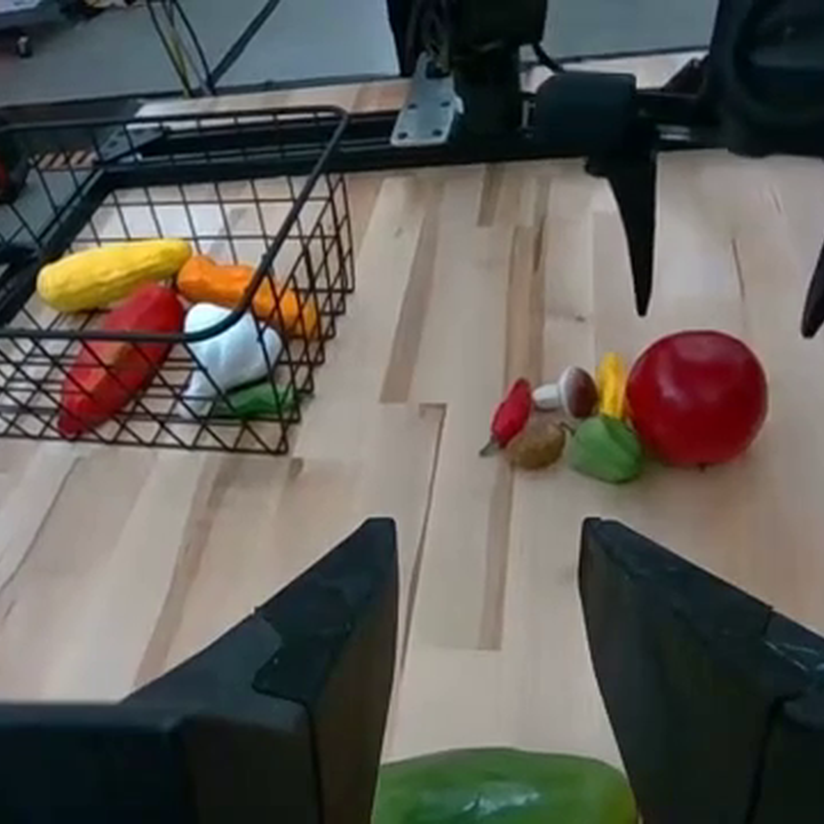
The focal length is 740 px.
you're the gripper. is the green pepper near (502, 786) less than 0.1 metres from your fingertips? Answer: nope
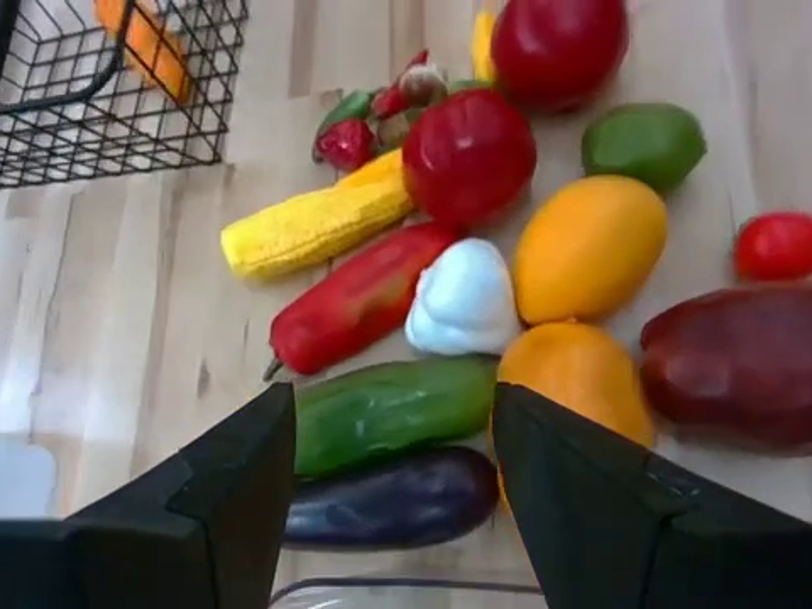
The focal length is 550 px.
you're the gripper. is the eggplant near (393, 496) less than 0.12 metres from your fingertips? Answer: nope
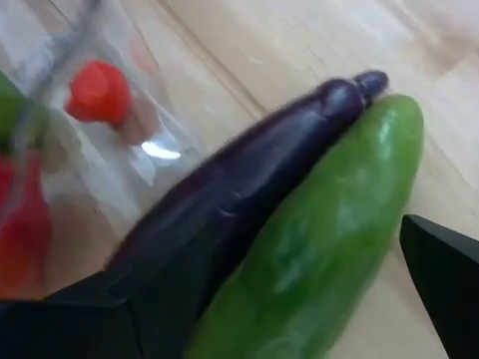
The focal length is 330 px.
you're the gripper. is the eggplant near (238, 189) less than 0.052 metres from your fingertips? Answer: yep
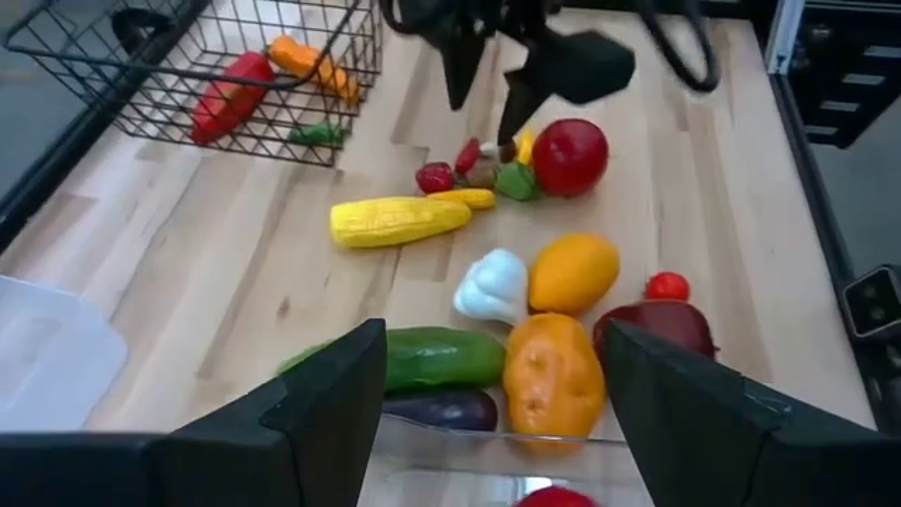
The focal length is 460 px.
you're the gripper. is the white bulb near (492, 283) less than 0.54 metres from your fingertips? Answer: yep
